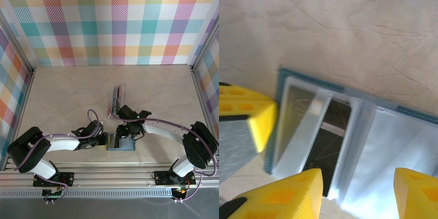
* **the black credit card at x=330, y=137 L-R distance from jaws:** Left: 2.1 cm
* **the black credit card at x=330, y=137 ahead of fingertips along the gripper's pointing direction:** 5.1 cm
